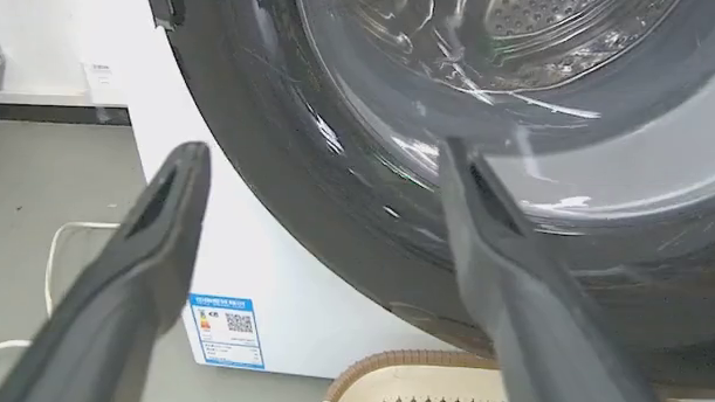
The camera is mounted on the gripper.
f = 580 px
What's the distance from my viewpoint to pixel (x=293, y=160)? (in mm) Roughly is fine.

420 mm

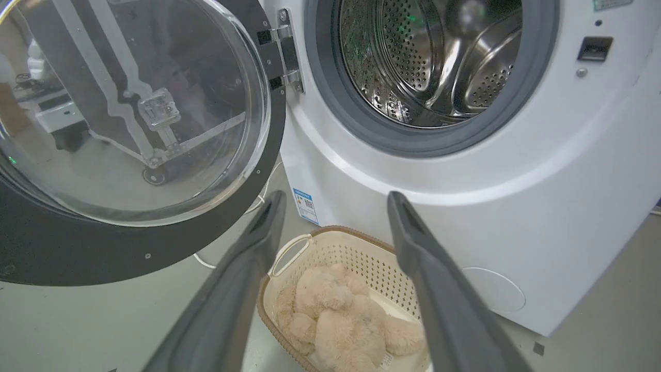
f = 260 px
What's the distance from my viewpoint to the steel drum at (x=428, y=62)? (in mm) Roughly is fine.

658 mm

